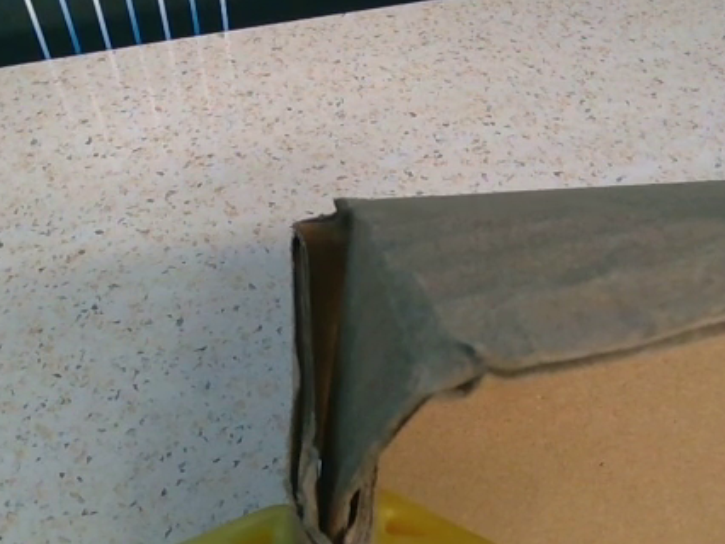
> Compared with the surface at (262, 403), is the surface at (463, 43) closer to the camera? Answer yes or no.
no
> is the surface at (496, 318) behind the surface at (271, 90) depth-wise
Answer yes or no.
no
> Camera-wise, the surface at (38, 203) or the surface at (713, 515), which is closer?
the surface at (713, 515)
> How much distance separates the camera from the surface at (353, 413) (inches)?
2.5 in
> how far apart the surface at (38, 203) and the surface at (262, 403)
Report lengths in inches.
6.0 in
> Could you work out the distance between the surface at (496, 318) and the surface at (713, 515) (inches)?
5.3 in
